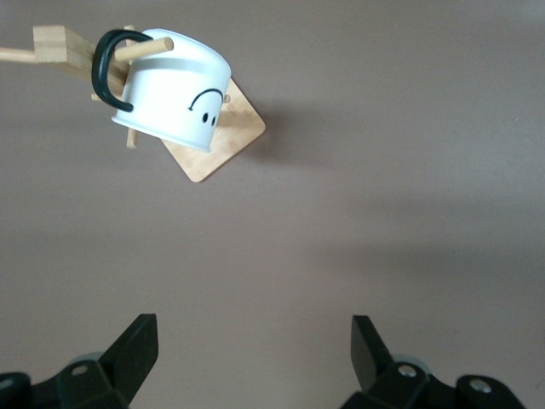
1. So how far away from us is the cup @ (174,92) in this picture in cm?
~27.5 cm.
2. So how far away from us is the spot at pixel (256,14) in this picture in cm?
~53.7 cm.
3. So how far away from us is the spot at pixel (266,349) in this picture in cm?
~59.6 cm.
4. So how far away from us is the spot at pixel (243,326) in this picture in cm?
~59.6 cm.
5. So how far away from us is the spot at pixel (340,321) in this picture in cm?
~57.6 cm.
